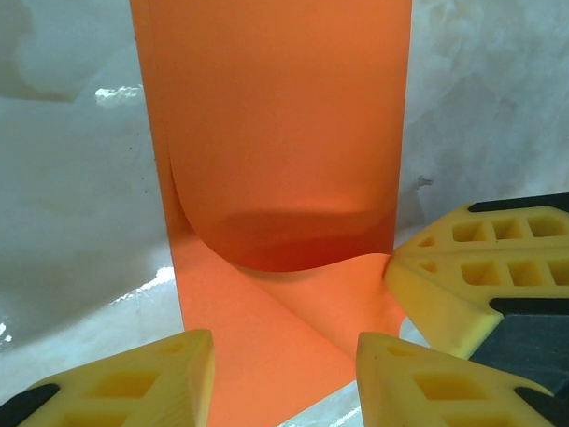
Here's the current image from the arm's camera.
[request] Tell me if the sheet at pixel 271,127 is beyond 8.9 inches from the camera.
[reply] no
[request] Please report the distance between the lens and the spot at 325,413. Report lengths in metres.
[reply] The camera is 0.177 metres from the spot at 325,413.
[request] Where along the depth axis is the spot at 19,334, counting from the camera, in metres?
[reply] Estimated at 0.093 metres.
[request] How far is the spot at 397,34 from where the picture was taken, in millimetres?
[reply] The depth is 133 millimetres.
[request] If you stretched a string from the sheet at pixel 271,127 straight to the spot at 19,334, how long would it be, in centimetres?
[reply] Around 8.9 centimetres, point to point.
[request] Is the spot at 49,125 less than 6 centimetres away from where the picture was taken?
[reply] no
